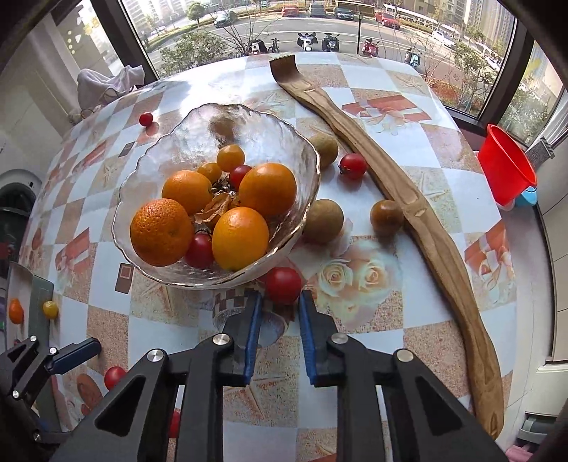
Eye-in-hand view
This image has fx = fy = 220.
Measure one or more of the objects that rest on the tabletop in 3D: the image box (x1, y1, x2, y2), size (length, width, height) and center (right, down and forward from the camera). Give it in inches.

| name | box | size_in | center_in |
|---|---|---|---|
| brown kiwi fruit | [370, 200, 404, 238] | [0.8, 0.7, 0.7] | [2.6, -0.3, 5.2] |

